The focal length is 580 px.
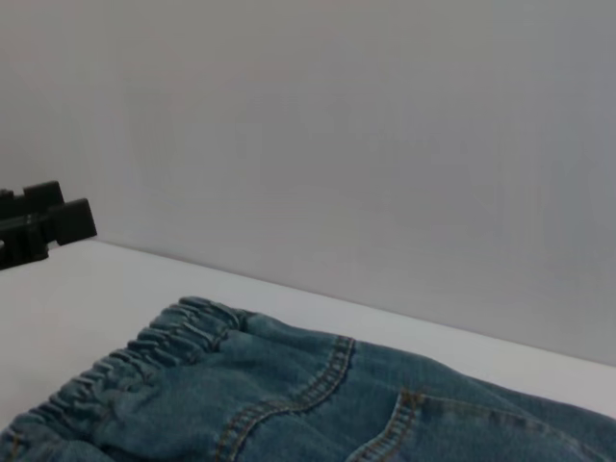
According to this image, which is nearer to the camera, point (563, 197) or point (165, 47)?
point (563, 197)

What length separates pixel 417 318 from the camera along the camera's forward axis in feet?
1.411

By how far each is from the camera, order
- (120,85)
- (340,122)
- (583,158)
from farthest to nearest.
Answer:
1. (120,85)
2. (340,122)
3. (583,158)

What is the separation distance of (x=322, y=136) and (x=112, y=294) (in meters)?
0.255

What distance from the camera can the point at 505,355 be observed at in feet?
1.181

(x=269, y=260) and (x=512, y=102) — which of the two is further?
(x=269, y=260)

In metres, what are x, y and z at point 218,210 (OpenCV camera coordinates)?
(-0.091, -0.021, 0.553)

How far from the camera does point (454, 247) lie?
1.274 feet

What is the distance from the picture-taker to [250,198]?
514 mm

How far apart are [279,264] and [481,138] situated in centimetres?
23.2

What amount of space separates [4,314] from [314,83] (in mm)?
346

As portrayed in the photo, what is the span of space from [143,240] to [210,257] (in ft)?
0.394

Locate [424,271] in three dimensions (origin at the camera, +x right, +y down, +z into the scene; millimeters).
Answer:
(78, 28, 412)

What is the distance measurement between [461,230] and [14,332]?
1.198 feet

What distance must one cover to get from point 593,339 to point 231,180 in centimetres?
31.7

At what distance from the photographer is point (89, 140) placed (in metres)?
0.664

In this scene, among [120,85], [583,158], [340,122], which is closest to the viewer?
[583,158]

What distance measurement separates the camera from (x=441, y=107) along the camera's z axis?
358 millimetres

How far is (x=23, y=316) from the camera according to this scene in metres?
0.514

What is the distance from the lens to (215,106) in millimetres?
501

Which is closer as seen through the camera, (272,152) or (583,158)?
(583,158)

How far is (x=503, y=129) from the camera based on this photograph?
336 millimetres

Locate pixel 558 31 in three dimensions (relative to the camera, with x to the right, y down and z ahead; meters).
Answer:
(0.124, -0.102, 0.299)
